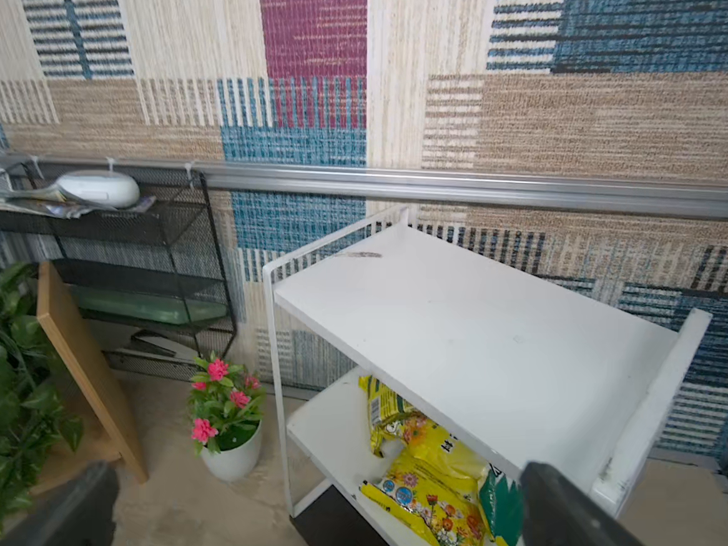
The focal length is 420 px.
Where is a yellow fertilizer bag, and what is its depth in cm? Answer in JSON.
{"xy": [419, 495], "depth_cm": 38.4}
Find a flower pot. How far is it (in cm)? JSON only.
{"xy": [232, 463], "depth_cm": 60.5}
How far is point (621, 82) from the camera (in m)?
0.474
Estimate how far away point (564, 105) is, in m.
0.500
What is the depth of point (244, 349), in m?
0.810
